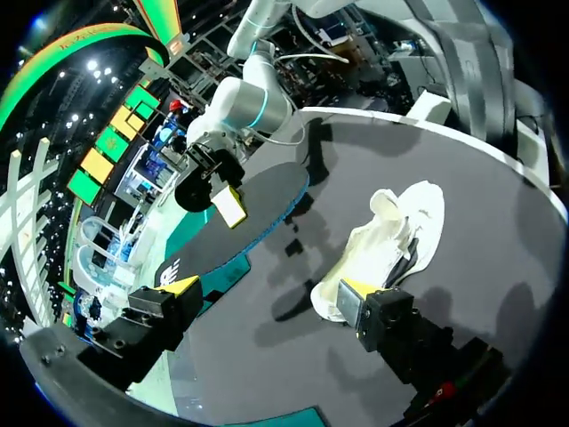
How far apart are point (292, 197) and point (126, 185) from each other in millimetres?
6905

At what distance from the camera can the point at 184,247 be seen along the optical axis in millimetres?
214

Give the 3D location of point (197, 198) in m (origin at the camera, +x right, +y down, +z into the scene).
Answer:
(-0.124, -0.022, 0.270)

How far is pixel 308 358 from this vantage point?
0.272 m

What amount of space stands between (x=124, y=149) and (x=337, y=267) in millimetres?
6984

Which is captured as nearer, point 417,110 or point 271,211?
point 271,211

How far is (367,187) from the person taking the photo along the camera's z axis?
0.402 meters

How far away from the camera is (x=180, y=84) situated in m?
1.587

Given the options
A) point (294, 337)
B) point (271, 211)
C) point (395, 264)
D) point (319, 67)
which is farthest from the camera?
point (319, 67)

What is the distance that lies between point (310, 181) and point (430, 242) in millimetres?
375

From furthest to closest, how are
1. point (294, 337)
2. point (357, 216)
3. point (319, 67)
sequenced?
point (319, 67)
point (357, 216)
point (294, 337)

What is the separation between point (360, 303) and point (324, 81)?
323.6cm

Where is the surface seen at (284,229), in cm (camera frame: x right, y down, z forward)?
(1.7, 4.5, 50.3)

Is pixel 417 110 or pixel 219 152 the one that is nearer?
pixel 219 152

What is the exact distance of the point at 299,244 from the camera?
1.463ft

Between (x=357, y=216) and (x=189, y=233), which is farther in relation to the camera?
(x=189, y=233)

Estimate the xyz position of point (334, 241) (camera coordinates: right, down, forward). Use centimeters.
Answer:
(12.0, 6.1, 38.8)

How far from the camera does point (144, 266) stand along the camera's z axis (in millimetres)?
3983

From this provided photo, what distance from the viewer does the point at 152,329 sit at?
4.6 cm

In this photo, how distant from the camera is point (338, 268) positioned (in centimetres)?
25.8

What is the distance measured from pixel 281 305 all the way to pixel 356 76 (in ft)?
11.148

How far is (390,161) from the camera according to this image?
0.391 m

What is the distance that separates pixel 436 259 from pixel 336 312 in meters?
0.196
